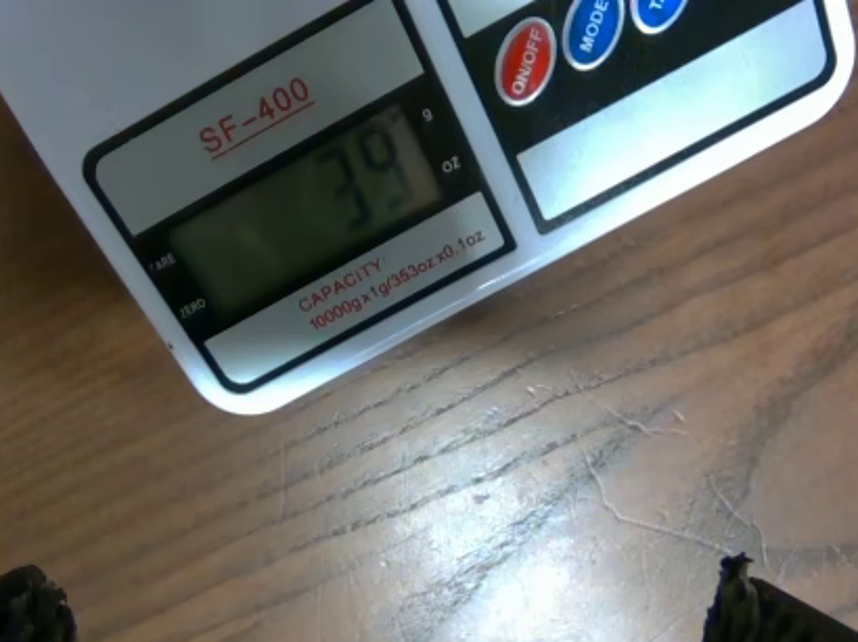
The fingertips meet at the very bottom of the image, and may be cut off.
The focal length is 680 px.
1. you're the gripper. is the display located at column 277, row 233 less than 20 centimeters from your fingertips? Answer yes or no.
yes
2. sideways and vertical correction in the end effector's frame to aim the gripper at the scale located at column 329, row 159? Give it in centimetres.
The gripper should go 1.1 centimeters left and 5.2 centimeters up.
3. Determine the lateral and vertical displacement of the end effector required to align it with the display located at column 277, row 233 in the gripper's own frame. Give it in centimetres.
Shift 2.2 centimeters left and 3.8 centimeters up.
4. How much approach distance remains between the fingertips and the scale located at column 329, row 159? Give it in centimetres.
6.6 centimeters.
